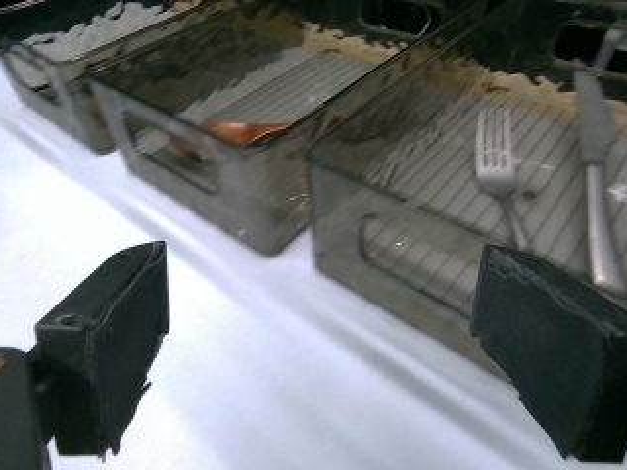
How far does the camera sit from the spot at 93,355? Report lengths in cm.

Approximately 6.0 centimeters

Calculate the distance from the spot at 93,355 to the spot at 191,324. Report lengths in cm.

Approximately 16.2 centimeters

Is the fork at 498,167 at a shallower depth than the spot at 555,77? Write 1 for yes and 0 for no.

1

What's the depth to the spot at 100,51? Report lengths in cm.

Approximately 28.8 centimeters

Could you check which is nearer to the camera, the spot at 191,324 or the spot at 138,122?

The spot at 191,324

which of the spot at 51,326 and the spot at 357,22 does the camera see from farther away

The spot at 357,22

